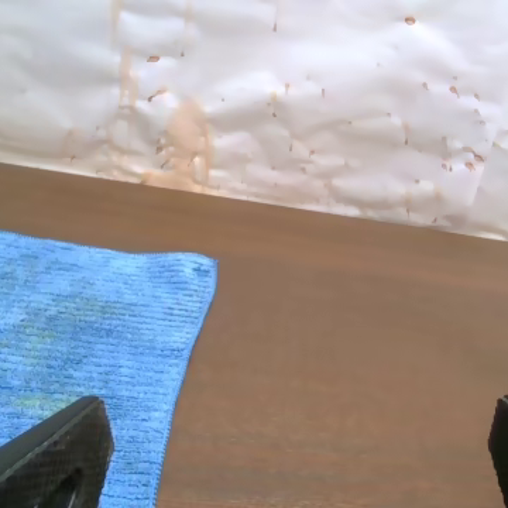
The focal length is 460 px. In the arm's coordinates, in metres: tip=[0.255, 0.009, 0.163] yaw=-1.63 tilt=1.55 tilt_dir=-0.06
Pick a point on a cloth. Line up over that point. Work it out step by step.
Cloth: at (9, 323)
Where the gripper would land: below the image
Error right in the image ≈ -0.198 m
Error up in the image ≈ 0.196 m
Image right, in the arm's axes = (cos(yaw), sin(yaw)) = (cos(-1.63), sin(-1.63)) = (-0.059, -0.998)
Image up, in the arm's axes = (-sin(yaw), cos(yaw)) = (0.998, -0.059)
Move = error right · image right + error up · image up = -0.198 · (-0.059, -0.998) + 0.196 · (0.998, -0.059) = (0.207, 0.186) m
New position = tip + move = (0.255, 0.009) + (0.207, 0.186) = (0.462, 0.195) m
Distance to move = √(0.207² + 0.186²) = 0.278 m
Lined up before moving (within 0.02 m)? 0.278 ≥ 0.02, so no
